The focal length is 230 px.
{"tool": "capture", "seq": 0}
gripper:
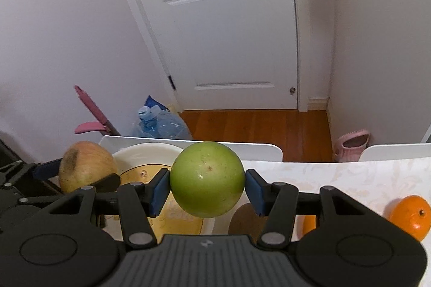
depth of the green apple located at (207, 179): 12 cm
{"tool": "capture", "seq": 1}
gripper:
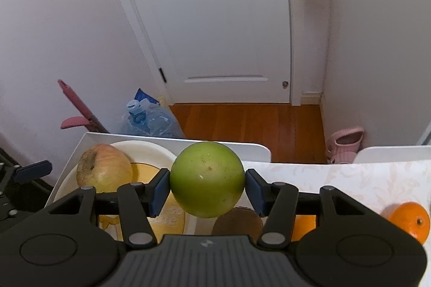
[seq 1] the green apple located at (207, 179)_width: 5 cm
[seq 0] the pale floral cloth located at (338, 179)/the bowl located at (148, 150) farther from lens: The bowl
